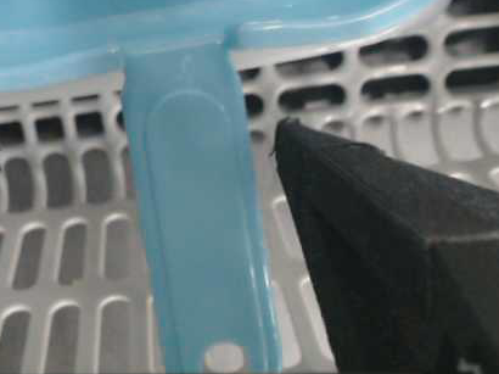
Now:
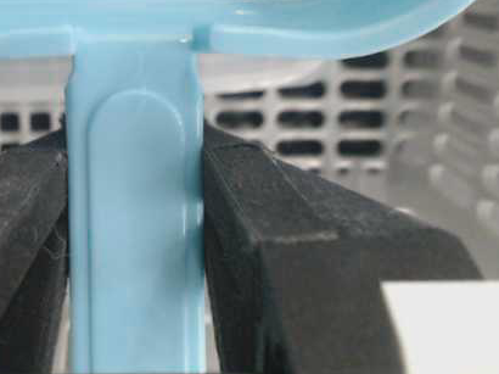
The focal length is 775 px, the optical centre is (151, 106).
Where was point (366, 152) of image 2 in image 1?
[487, 82]
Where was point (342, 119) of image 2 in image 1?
[452, 45]
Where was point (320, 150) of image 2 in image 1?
[424, 88]
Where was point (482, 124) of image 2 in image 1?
out of view
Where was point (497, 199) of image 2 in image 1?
out of view
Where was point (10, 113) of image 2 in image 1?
out of view
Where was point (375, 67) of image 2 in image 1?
out of view
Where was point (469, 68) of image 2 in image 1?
out of view
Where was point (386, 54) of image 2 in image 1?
out of view
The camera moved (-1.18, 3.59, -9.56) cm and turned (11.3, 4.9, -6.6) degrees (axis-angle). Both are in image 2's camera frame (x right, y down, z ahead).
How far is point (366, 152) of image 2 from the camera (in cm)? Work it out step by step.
Same point in image 1: (487, 82)
Lens distortion: small
Without the rotation = (487, 82) rotated by (-11.3, -4.9, 6.6) degrees = (408, 269)
Shift in y = 269 − 152 = 117 px
Pixels from centre = 269 − 106 = 163 px
Depth = (focal length × move down − pixels from centre × move ahead) ÷ shift = (775 × 3.59 − 163 × (-9.56)) ÷ 117 = (2782.25 − (-1558.28)) ÷ 117 = 4340.53 ÷ 117 = 37.1 cm
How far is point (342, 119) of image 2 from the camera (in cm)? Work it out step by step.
Same point in image 1: (452, 45)
Lens distortion: small
Without the rotation = (452, 45) rotated by (-11.3, -4.9, 6.6) degrees = (376, 228)
Shift in y = 228 − 119 = 109 px
Pixels from centre = 228 − 106 = 122 px
Depth = (focal length × move down − pixels from centre × move ahead) ÷ shift = (775 × 3.59 − 122 × (-9.56)) ÷ 109 = (2782.25 − (-1166.32)) ÷ 109 = 3948.57 ÷ 109 = 36.2 cm
